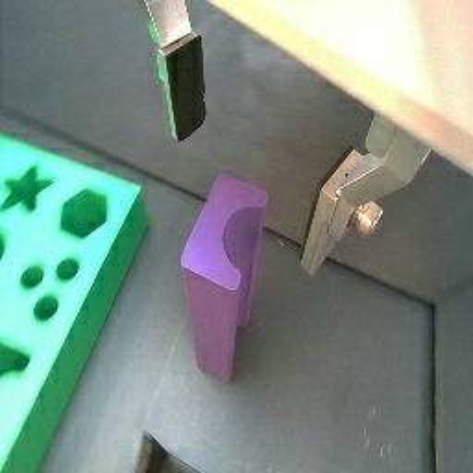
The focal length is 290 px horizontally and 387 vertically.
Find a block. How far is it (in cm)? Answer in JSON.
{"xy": [218, 259], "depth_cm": 16.5}
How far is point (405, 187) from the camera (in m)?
0.304
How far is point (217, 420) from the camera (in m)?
0.265
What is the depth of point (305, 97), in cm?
32.0
